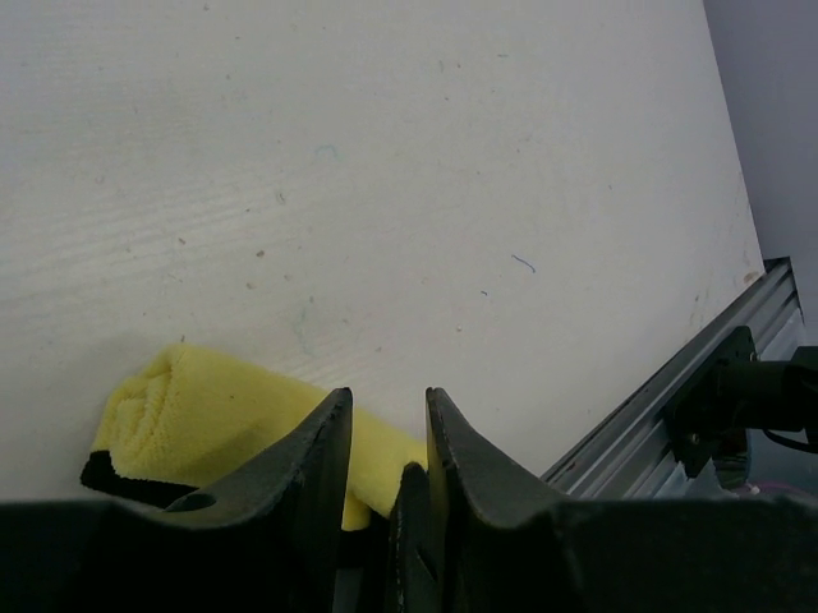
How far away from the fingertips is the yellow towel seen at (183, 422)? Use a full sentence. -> The straight-line distance between the gripper tips and the yellow towel is 6 cm.
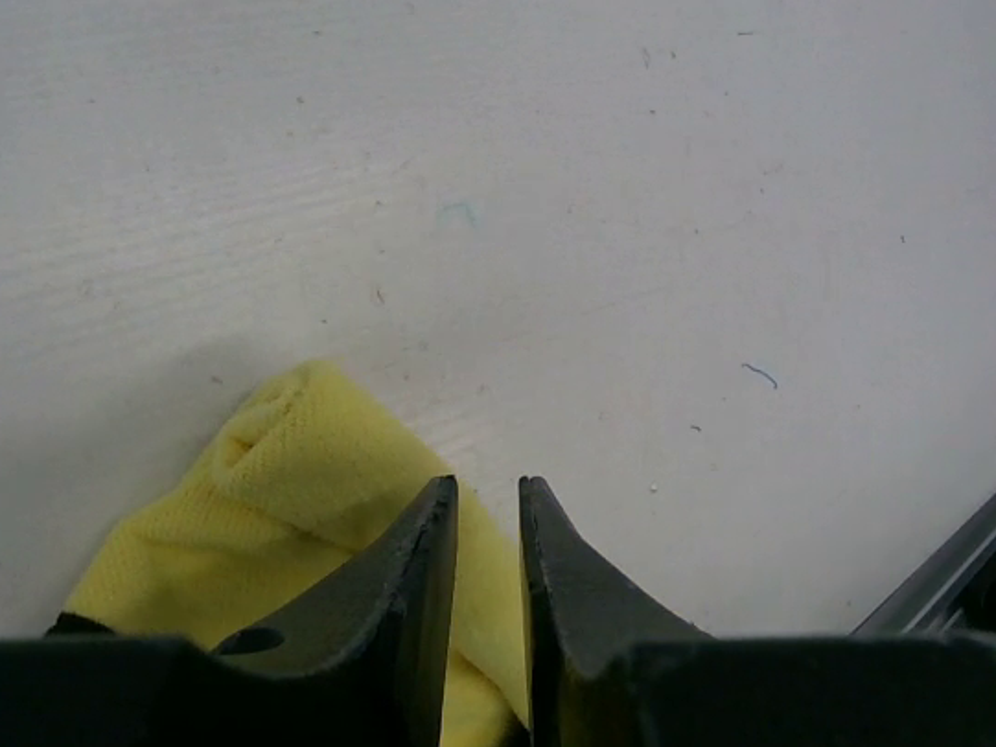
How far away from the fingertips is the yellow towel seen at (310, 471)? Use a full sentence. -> The straight-line distance between the gripper tips and the yellow towel is 4 cm.
